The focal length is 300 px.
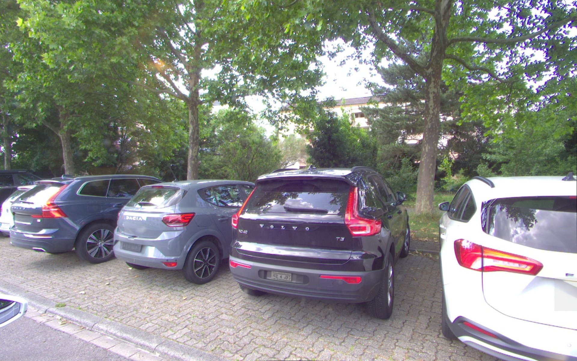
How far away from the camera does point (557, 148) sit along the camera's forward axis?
13.5 metres

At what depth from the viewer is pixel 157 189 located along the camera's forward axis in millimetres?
4656

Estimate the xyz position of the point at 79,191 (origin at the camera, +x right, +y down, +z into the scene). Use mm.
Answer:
(-3924, 97, 5534)

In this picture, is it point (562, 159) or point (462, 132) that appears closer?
point (562, 159)

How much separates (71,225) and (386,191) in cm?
540

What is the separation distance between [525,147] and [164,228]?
17.3 meters

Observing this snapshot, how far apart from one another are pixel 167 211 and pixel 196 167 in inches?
376

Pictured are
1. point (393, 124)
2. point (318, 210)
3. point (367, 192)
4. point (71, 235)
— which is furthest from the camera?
point (393, 124)

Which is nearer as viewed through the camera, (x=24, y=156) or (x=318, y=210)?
(x=318, y=210)

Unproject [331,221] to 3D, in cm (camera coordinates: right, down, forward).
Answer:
(41, 32, 277)

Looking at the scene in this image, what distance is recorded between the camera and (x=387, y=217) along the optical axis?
10.9 feet

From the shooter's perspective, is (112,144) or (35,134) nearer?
(112,144)

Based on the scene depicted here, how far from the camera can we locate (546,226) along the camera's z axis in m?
2.05

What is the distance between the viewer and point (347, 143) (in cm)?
1487

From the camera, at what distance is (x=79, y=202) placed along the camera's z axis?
541cm

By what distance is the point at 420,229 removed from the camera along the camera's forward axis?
300 inches

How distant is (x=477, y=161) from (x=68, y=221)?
2525cm

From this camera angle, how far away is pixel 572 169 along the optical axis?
15.7 meters

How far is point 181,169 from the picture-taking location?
34.4m

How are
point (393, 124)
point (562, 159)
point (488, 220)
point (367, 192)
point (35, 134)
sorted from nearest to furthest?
point (488, 220) < point (367, 192) < point (562, 159) < point (393, 124) < point (35, 134)

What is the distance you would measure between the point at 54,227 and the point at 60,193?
60cm

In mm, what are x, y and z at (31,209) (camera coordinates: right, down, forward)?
(-4446, 391, 5091)

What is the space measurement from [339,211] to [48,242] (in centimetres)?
516
